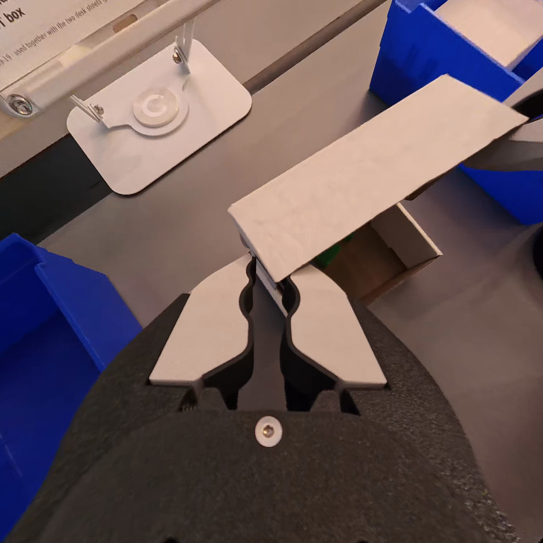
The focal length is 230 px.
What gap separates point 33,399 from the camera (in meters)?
0.255

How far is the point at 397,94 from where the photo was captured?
0.285 metres

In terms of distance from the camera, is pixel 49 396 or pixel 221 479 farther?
pixel 49 396

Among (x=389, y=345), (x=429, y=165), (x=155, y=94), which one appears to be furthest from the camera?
(x=155, y=94)

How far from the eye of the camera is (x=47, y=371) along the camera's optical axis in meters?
0.259

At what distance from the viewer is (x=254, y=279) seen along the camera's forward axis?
0.119 meters

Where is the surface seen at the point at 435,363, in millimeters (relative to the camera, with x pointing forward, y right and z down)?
(248, 178, 100)

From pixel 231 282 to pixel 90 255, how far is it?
0.911 ft

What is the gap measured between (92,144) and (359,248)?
37.7 centimetres

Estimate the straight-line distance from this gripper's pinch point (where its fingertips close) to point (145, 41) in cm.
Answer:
19.3

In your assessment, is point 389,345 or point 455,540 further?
point 389,345

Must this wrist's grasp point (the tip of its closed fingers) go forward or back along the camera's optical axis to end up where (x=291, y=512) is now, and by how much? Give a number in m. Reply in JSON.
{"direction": "back", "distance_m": 0.105}

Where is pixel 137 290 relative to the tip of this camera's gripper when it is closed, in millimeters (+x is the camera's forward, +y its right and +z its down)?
(130, -160, 31)

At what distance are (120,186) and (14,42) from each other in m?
0.157

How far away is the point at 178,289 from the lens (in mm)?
273

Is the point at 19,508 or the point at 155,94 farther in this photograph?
the point at 155,94

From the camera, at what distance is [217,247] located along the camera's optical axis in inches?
11.06

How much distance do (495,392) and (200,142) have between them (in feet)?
1.478

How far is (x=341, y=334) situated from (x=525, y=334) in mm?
312

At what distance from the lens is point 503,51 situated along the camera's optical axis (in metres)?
0.250

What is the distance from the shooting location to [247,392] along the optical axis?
0.820ft

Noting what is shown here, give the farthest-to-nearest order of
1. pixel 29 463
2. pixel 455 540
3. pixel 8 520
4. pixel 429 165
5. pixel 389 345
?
pixel 29 463
pixel 8 520
pixel 429 165
pixel 389 345
pixel 455 540

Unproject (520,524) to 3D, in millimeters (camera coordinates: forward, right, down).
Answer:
(219, 239, 244)

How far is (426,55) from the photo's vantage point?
0.233 metres

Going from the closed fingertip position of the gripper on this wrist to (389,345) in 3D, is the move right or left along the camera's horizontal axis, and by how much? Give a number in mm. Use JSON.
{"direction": "right", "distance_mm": 40}

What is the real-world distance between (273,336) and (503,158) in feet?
0.748

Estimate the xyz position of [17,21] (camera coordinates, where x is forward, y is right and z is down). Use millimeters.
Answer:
(143, -159, -157)
